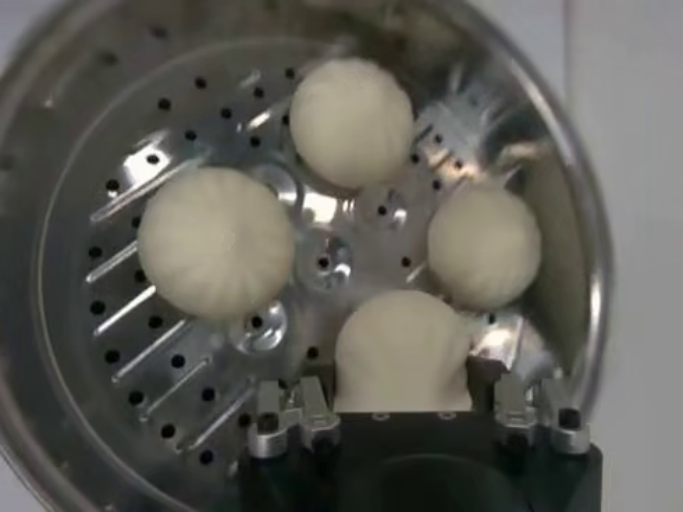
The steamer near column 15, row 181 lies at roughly 0.20 m from the camera.
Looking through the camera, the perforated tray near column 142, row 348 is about 0.24 m away.
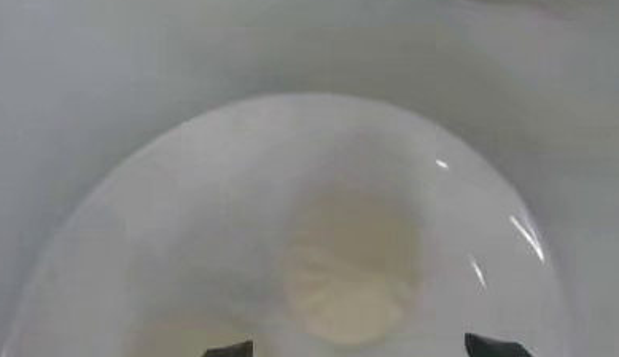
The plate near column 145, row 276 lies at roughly 0.27 m from the camera.
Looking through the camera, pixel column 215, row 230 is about 0.28 m away.
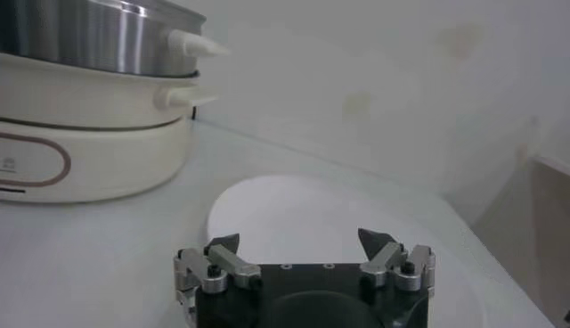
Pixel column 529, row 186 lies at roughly 0.64 m from the camera.
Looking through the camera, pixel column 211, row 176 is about 0.47 m away.
